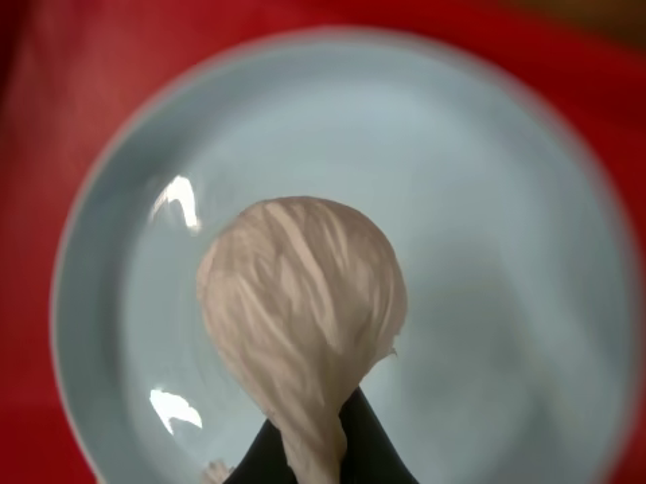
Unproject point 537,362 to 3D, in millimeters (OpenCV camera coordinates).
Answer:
(70, 39, 141)

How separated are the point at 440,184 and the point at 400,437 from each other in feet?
0.285

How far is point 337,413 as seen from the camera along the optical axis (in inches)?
3.02

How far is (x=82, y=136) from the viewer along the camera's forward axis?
0.155m

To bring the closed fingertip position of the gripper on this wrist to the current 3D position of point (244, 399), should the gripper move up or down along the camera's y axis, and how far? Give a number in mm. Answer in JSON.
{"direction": "down", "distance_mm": 21}

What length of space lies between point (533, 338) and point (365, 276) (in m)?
0.083

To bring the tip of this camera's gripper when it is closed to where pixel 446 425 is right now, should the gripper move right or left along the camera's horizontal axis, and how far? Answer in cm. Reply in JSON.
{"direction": "right", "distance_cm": 4.2}

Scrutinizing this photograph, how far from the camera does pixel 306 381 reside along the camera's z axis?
7.8 centimetres

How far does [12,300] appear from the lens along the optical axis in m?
0.161

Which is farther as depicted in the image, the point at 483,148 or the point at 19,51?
the point at 19,51

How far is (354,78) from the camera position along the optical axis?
12.9 centimetres

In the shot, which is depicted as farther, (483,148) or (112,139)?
(112,139)

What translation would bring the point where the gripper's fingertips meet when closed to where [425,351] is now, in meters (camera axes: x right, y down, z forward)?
(0.035, 0.002, 0.052)

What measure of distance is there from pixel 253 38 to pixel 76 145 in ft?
0.244

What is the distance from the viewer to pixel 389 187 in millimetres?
143

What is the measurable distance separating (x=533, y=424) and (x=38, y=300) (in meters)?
0.179

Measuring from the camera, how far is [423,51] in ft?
0.404

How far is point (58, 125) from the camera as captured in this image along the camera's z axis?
0.510ft

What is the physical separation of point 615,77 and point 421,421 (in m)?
0.127

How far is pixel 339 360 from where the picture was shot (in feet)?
0.268

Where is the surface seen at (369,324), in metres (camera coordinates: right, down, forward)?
(0.009, 0.017, 0.088)

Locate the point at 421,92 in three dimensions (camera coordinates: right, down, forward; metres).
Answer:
(0.029, -0.045, 0.129)

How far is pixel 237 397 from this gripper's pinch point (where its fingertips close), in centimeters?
6.8

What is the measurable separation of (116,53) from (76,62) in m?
0.015
